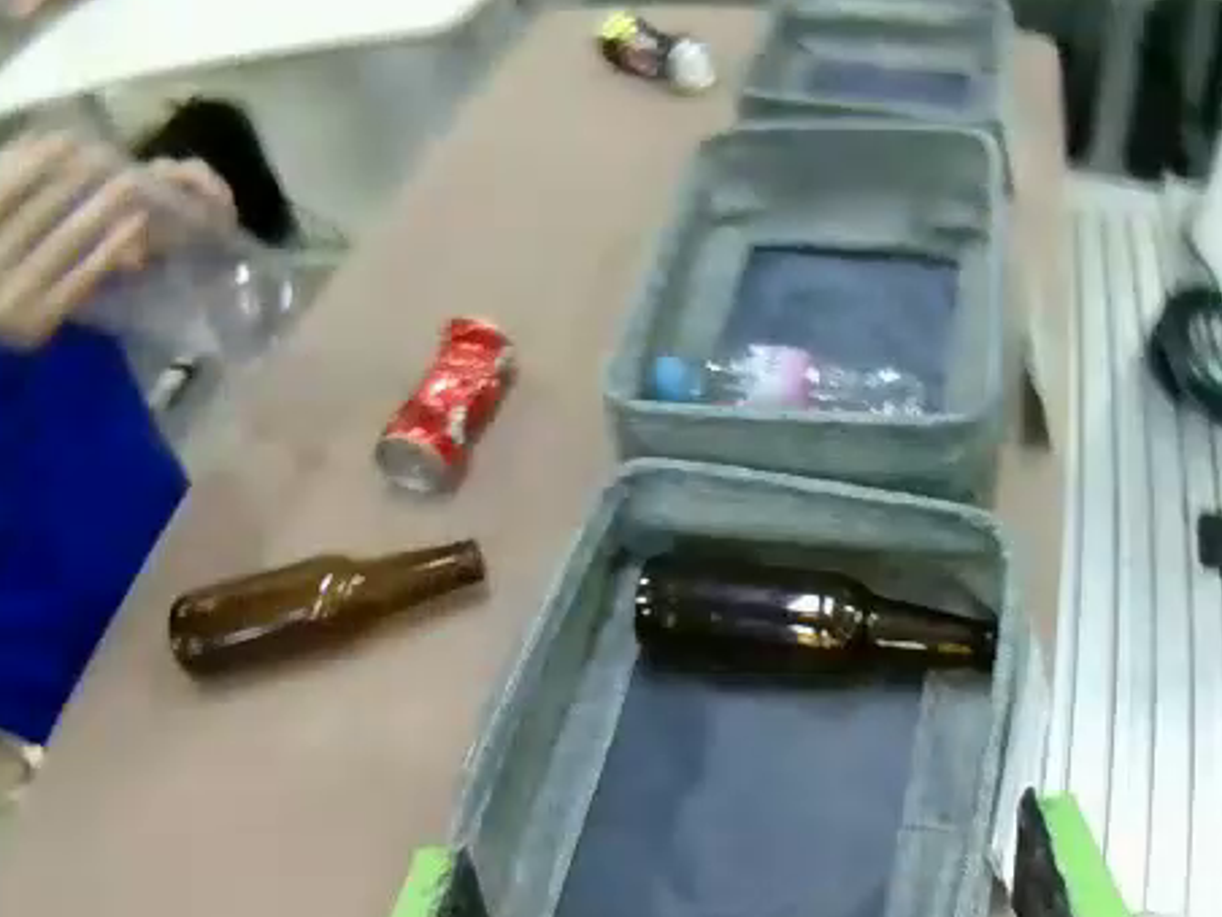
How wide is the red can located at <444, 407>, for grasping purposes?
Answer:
5.5 centimetres
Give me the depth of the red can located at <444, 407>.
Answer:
61.2 centimetres
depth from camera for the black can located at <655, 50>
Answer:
86.6 centimetres
